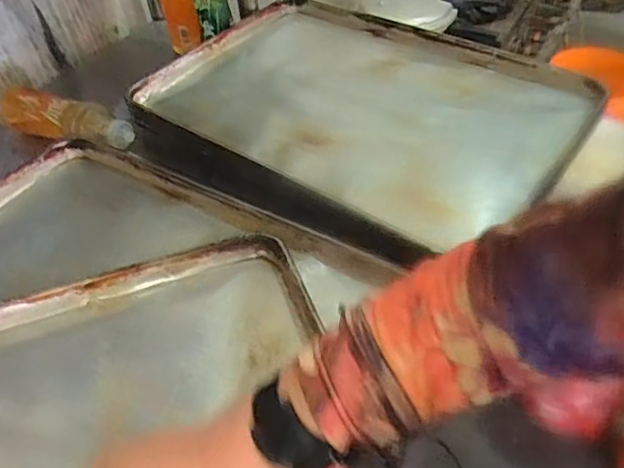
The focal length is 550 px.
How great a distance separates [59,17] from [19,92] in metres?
0.239

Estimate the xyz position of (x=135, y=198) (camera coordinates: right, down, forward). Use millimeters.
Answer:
(-228, -46, 727)

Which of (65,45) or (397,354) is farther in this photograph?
(65,45)

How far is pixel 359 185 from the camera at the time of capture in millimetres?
661

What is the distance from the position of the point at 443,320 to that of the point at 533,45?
6.501ft

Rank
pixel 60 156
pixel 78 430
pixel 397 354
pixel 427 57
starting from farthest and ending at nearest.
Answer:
pixel 427 57, pixel 60 156, pixel 78 430, pixel 397 354

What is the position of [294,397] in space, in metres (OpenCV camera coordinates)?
(-0.011, 0.102, 0.349)

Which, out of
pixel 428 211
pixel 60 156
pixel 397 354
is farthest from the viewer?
pixel 60 156

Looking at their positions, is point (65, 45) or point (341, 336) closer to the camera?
point (341, 336)

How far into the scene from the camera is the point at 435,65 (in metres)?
0.851

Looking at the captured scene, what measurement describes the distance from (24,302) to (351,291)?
34.0 centimetres

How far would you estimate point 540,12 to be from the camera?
2172mm

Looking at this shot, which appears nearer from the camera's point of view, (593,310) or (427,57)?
(593,310)

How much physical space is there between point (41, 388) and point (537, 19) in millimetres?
2212

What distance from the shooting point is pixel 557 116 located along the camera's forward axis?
744 mm

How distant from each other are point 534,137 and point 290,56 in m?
0.432

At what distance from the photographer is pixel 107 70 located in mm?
1110

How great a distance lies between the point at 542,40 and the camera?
2042mm

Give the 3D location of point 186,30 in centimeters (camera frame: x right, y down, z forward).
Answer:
(-22.3, -36.3, 98.5)

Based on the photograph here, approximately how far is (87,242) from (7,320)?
6.13 inches

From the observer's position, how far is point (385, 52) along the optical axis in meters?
0.918

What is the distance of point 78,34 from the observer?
105.1cm

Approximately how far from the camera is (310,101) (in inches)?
33.46
